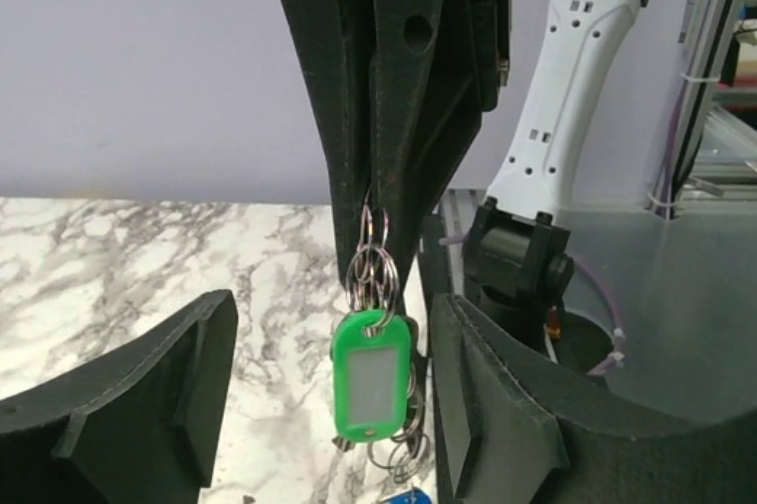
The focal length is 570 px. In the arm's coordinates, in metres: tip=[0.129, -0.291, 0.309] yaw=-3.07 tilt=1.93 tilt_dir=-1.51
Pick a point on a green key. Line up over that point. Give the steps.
Green key: pixel (371, 365)
Going straight down, the gripper lands at: (335, 352)
Offset right in the image ≈ 0.010 m
Offset up in the image ≈ -0.001 m
Image right, in the arm's axes = (cos(yaw), sin(yaw)) = (cos(-3.07), sin(-3.07)) = (-0.997, -0.072)
Image up, in the arm's axes = (-sin(yaw), cos(yaw)) = (0.072, -0.997)
Move = offset right · image right + offset up · image up = 0.010 · (-0.997, -0.072) + (-0.001) · (0.072, -0.997) = (-0.010, 0.000) m
Target = tip + move = (0.129, -0.291) + (-0.010, 0.000) = (0.119, -0.291) m
Length of the move = √((-0.010)² + 0.000²) = 0.010 m
Lined up before the move (within 0.02 m)? 0.010 < 0.02, so yes
